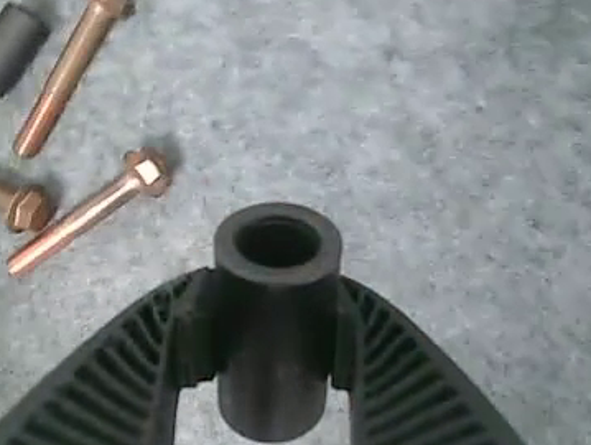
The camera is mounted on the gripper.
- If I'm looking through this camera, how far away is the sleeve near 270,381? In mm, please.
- Its depth is about 124mm.
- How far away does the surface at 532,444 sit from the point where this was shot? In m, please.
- 0.273m or so.
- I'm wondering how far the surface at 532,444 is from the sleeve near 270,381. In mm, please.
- I'd say 182mm.
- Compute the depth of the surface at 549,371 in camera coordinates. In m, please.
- The depth is 0.270m.
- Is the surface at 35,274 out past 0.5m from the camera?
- no
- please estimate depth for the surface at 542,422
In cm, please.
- Depth: 27.1cm.
